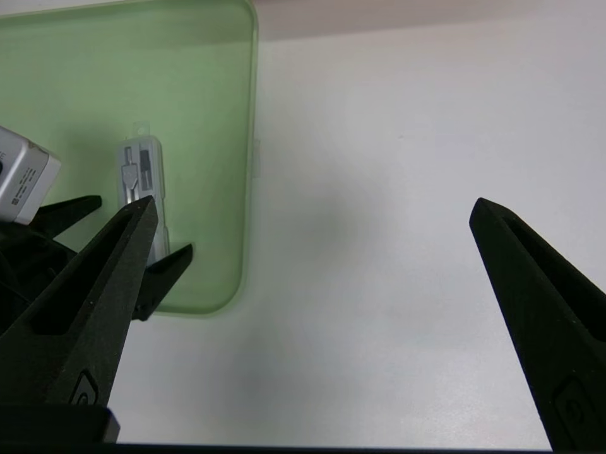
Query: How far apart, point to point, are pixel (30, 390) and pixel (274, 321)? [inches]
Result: 9.8 inches
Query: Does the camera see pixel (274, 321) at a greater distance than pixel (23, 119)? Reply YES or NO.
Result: NO
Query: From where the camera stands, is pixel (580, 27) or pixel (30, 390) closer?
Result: Pixel (30, 390)
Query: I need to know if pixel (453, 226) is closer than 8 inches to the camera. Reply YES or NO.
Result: NO
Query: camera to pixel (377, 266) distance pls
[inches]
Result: 11.8 inches
